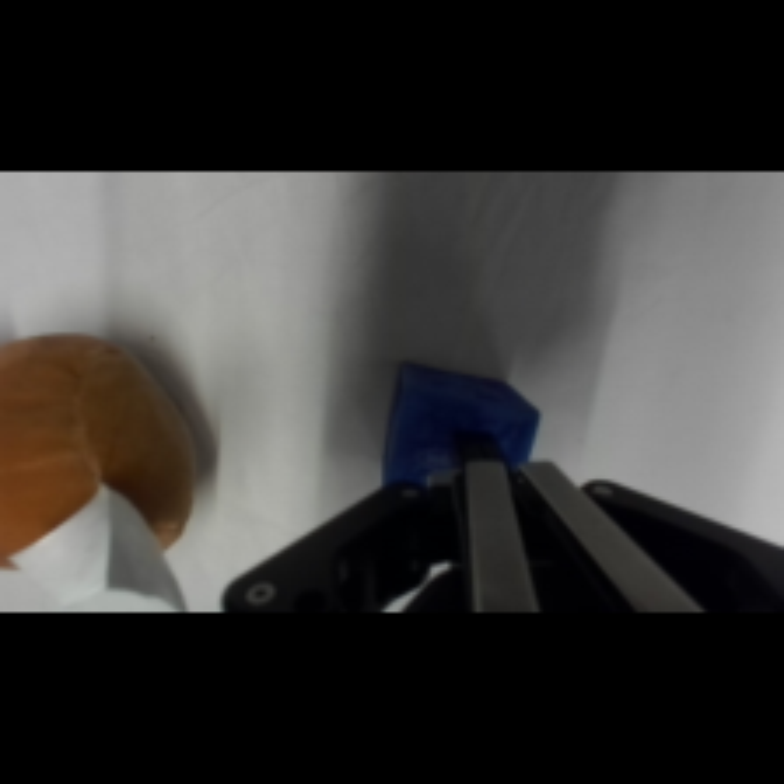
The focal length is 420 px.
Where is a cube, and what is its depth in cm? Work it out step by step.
Position in the image: (453, 418)
Opposite edges: (389, 424), (532, 437)
Apparent size = sqrt((532 - 389)**2 + (437 - 424)**2) = 144 px
True size ~ 5.5 cm
Depth = focal length * true size / apparent size = 420 * 5.5 / 144 = 16.0 cm
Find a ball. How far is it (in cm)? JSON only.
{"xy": [89, 428], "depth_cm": 15.2}
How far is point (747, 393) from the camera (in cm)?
21.6
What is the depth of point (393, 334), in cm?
20.7
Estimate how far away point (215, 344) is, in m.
0.207
